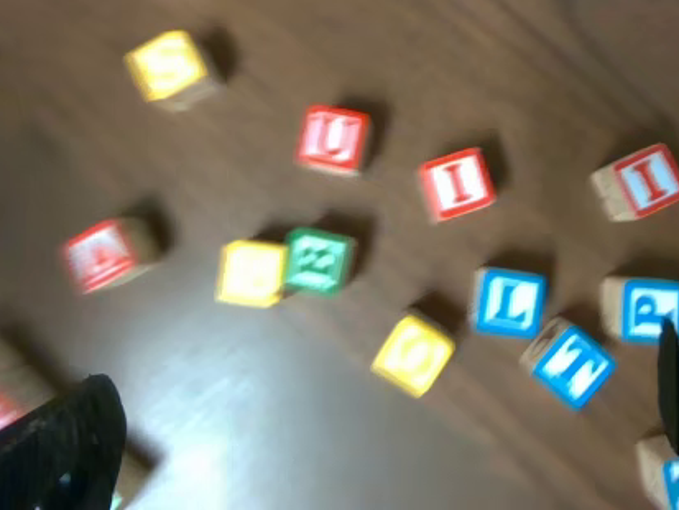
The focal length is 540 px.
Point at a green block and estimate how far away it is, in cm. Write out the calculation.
Pixel: (321, 249)
Edges: (288, 255), (347, 269)
Size in the image = √((347 - 288)² + (269 - 255)²) = 61 px
True size ≈ 3.1 cm
Distance from the camera = focal length × true size / size in the image = 540 × 3.1 / 61 = 27.4 cm
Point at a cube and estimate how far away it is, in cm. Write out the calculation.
Pixel: (456, 178)
Edges: (424, 195), (487, 174)
Size in the image = √((487 - 424)² + (195 - 174)²) = 66 px
True size ≈ 3.3 cm
Distance from the camera = focal length × true size / size in the image = 540 × 3.3 / 66 = 27.0 cm
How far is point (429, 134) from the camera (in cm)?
30.1
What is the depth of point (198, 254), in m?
0.308
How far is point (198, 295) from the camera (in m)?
0.308
